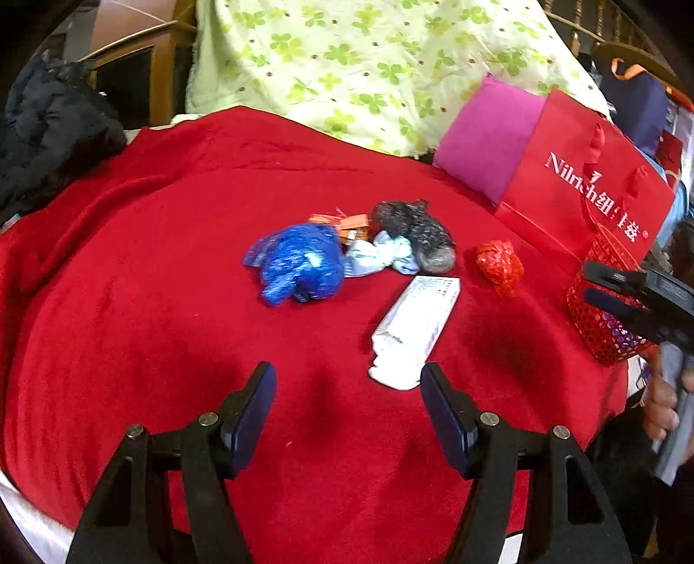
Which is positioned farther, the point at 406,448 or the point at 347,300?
the point at 347,300

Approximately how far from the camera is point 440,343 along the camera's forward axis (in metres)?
0.230

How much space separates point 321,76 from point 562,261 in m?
0.910

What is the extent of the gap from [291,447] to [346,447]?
3.7 centimetres

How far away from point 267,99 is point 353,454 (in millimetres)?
912

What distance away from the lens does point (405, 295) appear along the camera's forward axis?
24.2 cm

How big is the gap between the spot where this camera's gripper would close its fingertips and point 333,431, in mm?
67

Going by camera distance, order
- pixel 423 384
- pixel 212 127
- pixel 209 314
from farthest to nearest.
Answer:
1. pixel 212 127
2. pixel 209 314
3. pixel 423 384

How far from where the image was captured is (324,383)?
0.190 metres

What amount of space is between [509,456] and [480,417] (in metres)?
0.020

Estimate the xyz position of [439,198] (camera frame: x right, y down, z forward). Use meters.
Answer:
(0.184, -0.196, 0.477)

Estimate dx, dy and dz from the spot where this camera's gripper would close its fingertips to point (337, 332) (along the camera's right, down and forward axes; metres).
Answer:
(-0.007, -0.005, 0.092)

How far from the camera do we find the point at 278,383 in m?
0.183

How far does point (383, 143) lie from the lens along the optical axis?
76.8 cm

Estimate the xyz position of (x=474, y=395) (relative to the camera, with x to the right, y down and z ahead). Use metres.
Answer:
(0.109, 0.083, 0.197)

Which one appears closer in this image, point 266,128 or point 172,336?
point 172,336

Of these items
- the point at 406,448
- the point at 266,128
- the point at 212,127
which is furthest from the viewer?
the point at 266,128

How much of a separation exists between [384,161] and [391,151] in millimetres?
227

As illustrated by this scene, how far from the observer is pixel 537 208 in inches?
15.77

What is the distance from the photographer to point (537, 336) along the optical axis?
259 mm

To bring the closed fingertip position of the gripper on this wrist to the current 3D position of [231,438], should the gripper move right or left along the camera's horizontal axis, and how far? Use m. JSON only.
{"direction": "left", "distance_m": 0.035}

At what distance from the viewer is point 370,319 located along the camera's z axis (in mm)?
239

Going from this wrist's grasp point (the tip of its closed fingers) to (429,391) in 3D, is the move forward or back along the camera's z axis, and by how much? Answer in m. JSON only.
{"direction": "back", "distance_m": 0.030}

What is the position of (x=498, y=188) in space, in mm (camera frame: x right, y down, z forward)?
(359, -256, 514)

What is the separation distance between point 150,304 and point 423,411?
0.838 ft

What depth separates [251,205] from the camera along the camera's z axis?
1.128 ft
